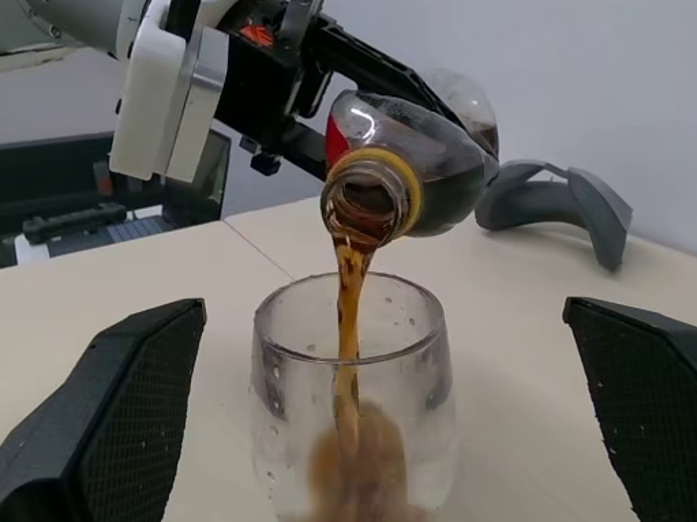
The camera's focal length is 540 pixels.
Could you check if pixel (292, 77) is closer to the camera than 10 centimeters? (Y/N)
N
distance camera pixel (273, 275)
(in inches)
About 22.7 inches
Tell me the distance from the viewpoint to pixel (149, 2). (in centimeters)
About 20.3 centimeters
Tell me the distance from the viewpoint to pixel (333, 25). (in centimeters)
About 21.5 centimeters
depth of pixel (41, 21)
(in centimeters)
About 22.6 centimeters
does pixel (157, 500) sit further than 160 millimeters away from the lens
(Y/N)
N
